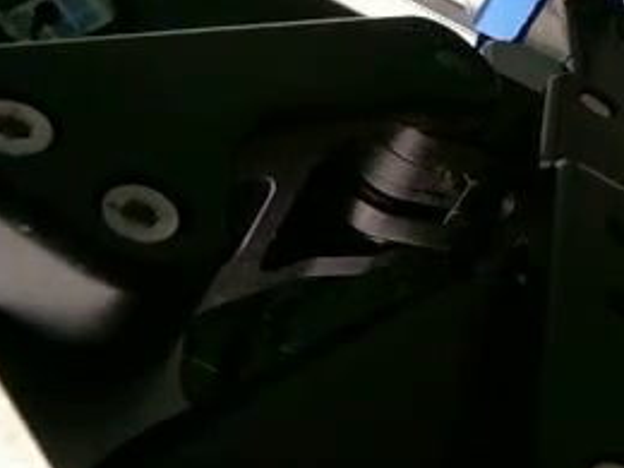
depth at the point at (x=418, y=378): 7.8 cm
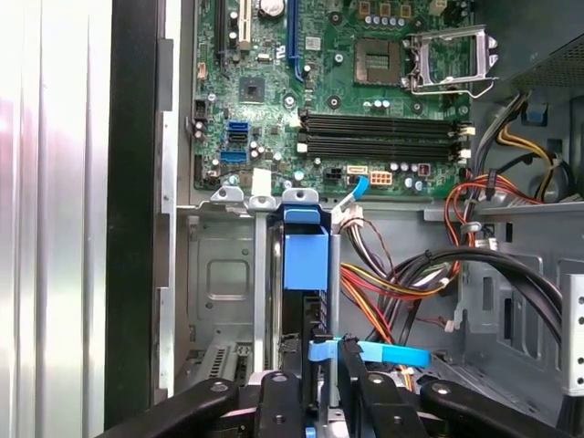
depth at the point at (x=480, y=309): 28.2 cm
